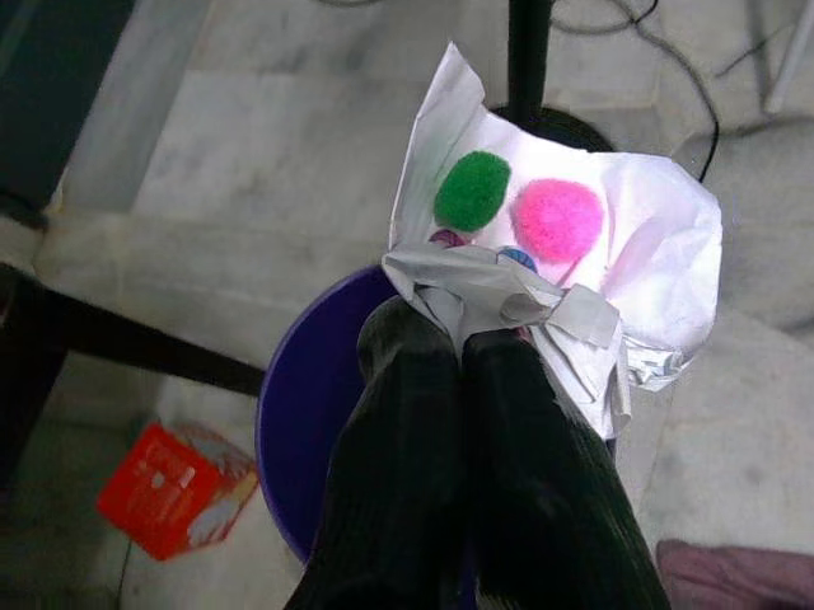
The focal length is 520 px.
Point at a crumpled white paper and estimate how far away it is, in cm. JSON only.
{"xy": [623, 254], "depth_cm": 12.4}
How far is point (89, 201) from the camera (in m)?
0.873
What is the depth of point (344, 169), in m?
0.807
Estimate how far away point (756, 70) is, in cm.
72.4
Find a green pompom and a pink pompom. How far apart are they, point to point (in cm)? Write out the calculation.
Green pompom: pixel (472, 192), depth ≈ 11.3 cm
Pink pompom: pixel (556, 219), depth ≈ 11.7 cm
Gap in the image plane ≈ 2.0 cm
Depth gap = 11.7 − 11.3 = 0.4 cm
Straight-line distance = √(gap in the image plane² + depth gap²) = √(2.0² + 0.4²) = 2.0 cm
